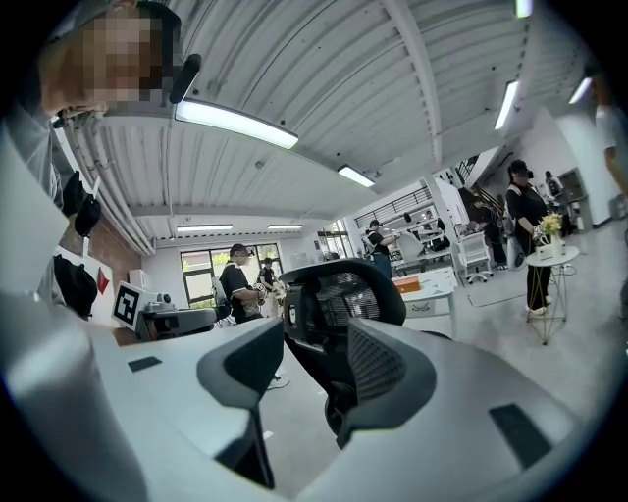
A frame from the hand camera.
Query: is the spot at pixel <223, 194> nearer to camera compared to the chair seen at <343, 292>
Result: no
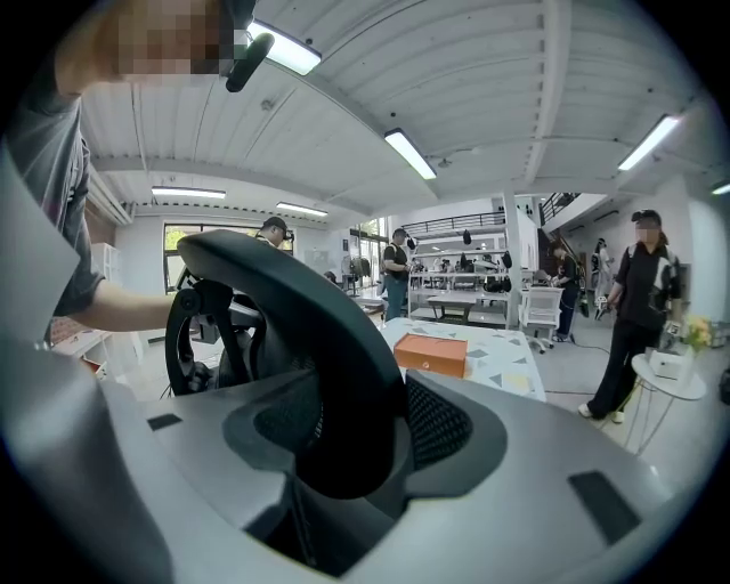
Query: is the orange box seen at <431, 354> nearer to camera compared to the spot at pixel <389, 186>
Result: yes
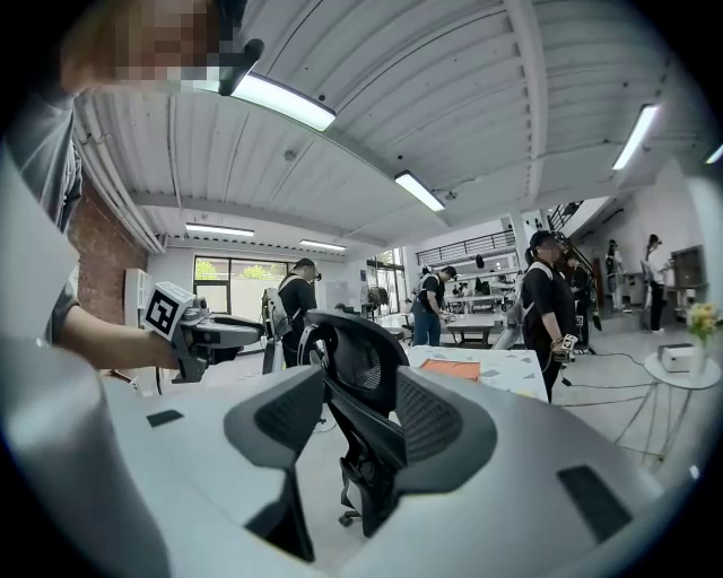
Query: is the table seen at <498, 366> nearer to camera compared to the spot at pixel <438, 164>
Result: yes
